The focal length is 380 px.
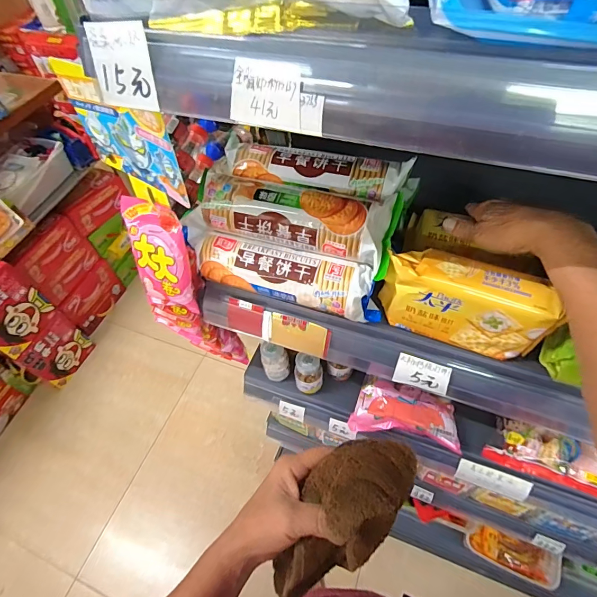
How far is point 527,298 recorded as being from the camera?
0.306m

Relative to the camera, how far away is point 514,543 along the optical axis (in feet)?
2.687

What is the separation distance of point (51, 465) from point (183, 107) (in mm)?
1124

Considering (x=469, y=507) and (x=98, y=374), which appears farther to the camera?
(x=98, y=374)

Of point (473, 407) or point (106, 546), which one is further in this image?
point (106, 546)

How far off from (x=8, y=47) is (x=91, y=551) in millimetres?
1942

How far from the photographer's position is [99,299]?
4.613 feet

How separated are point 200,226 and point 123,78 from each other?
0.189 m

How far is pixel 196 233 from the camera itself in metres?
0.419

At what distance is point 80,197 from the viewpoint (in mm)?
1272

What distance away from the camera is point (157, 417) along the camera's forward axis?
46.96 inches

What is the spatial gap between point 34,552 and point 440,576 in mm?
919

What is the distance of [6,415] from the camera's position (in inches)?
41.91

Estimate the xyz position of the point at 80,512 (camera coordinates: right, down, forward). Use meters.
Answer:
(-0.541, 0.530, 0.951)

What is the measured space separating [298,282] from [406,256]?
0.347 ft

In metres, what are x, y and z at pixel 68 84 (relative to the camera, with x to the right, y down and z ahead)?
(-0.173, -0.161, 0.288)

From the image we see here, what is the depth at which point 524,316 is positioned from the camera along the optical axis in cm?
31.1

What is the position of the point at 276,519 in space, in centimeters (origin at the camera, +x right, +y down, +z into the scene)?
(-1.7, 16.7, 28.9)

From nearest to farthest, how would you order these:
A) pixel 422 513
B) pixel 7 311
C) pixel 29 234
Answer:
pixel 422 513 → pixel 7 311 → pixel 29 234

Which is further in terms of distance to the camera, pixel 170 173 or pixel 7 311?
pixel 7 311

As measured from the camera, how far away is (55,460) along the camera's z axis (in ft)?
3.356

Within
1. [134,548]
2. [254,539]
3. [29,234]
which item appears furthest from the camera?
[29,234]

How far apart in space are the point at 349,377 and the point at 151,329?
1.035 m
